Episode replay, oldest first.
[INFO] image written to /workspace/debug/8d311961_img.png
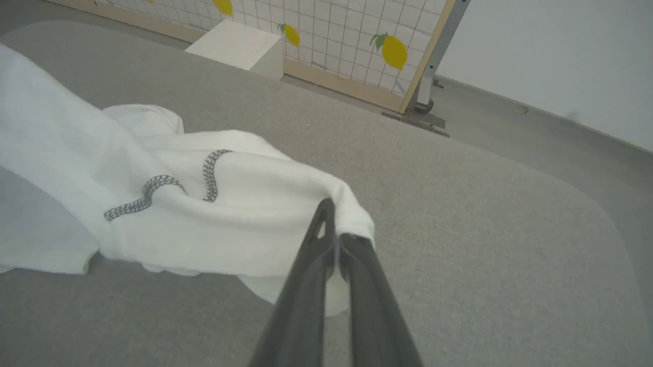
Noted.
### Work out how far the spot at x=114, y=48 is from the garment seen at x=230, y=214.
About 45.2 cm.

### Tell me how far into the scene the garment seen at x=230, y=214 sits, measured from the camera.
Maybe 13.9 cm.

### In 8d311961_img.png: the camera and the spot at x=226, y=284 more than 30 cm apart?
no

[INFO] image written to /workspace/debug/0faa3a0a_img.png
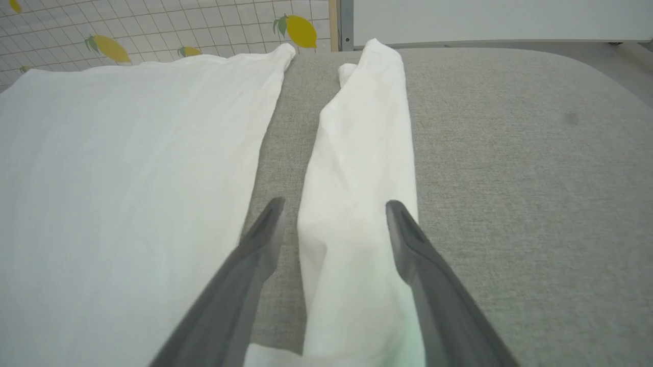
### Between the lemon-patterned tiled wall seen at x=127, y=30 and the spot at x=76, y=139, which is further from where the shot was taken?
That's the lemon-patterned tiled wall seen at x=127, y=30.

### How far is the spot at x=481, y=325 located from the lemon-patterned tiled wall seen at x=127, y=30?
Somewhere around 101.0 cm.

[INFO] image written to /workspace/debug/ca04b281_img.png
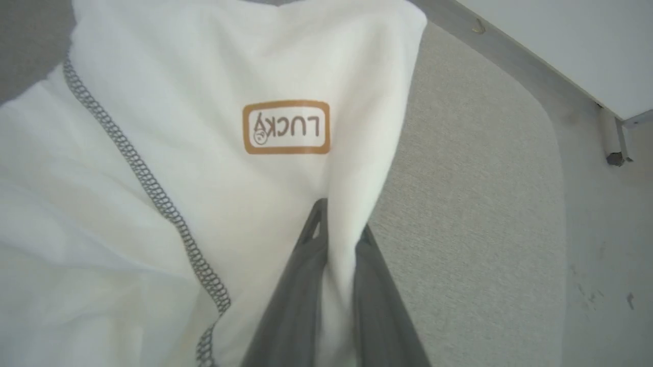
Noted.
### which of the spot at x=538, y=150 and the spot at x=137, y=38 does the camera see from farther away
I'd go with the spot at x=538, y=150.

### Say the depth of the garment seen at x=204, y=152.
12.5 cm.

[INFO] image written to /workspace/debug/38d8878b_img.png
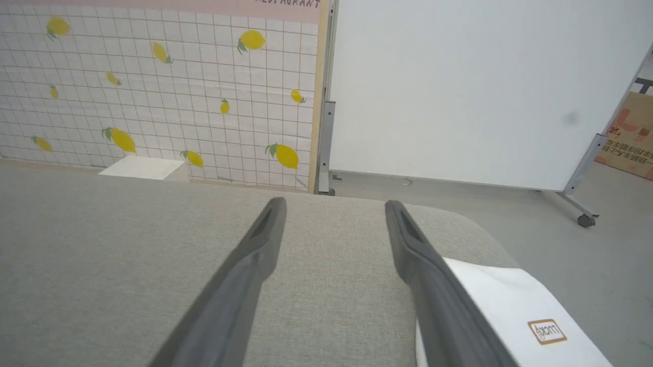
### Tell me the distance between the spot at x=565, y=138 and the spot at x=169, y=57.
Just about 148.9 cm.

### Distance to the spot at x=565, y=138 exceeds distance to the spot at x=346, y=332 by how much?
It's 79.0 cm farther away.

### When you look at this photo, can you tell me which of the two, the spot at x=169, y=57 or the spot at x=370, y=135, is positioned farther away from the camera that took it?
The farther one is the spot at x=370, y=135.

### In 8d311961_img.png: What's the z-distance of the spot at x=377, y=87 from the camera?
Approximately 85.3 cm.

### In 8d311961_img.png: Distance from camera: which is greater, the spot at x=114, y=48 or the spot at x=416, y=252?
The spot at x=114, y=48, it's more distant.

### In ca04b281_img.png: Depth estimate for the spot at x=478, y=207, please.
Estimated at 21.5 cm.

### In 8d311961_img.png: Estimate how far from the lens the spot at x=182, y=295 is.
The camera is 21.7 cm from the spot at x=182, y=295.

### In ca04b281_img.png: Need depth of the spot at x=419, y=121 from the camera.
It's about 21.6 cm away.

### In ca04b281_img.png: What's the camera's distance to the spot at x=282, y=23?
Looks like 12.8 cm.

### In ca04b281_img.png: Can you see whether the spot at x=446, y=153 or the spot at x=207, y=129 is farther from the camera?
The spot at x=446, y=153 is farther.

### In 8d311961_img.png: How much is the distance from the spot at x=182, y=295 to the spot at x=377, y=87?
My estimate is 81.9 cm.

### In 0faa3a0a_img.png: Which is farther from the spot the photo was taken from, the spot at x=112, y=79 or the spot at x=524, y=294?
That would be the spot at x=112, y=79.

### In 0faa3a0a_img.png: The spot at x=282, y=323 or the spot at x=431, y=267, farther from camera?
The spot at x=282, y=323 is further away.

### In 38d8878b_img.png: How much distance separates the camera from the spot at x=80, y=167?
I'd estimate 93.2 cm.

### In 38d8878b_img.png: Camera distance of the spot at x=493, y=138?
102.1 cm, roughly.

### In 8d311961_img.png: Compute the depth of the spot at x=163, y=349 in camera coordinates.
Its depth is about 19.8 cm.

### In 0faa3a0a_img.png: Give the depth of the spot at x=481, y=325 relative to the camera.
It's 5.8 cm away.

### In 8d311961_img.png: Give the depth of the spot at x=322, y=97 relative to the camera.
The camera is 38.3 cm from the spot at x=322, y=97.

